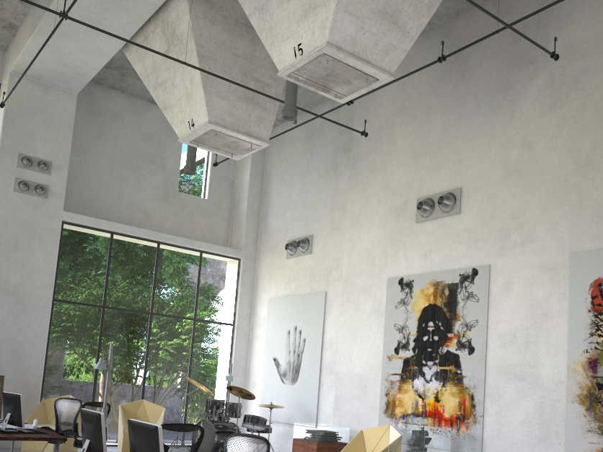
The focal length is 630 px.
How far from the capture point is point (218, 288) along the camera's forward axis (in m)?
39.5

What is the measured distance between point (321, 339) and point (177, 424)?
7.45 metres

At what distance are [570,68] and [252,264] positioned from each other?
30.9ft

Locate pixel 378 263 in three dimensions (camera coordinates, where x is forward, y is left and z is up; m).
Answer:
(12.29, -1.49, -0.73)

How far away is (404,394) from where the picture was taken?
1092 centimetres

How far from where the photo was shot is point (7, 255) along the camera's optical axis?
1333 cm

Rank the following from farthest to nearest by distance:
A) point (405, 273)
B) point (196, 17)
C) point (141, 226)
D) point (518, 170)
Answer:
point (141, 226), point (405, 273), point (196, 17), point (518, 170)

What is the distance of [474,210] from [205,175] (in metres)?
8.86

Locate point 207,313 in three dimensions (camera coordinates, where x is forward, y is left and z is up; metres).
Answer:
(36.56, 5.46, -5.05)

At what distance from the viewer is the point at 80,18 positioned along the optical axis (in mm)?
11851

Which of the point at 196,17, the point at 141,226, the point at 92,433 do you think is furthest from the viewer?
the point at 141,226

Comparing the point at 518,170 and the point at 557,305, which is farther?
the point at 518,170

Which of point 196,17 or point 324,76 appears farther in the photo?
point 196,17

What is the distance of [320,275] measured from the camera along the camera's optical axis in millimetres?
14472

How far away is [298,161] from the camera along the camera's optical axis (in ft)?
53.3

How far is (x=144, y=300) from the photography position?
32515 mm

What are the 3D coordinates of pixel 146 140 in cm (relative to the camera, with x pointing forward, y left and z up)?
(1651, 390, 212)

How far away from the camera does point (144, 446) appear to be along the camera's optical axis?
509 centimetres

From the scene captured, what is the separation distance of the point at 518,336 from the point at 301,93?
8.46 metres

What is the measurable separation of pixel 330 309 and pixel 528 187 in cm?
551

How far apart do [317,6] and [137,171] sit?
8996 mm

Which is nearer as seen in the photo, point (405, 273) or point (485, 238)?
point (485, 238)

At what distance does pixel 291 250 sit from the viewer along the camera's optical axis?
607 inches
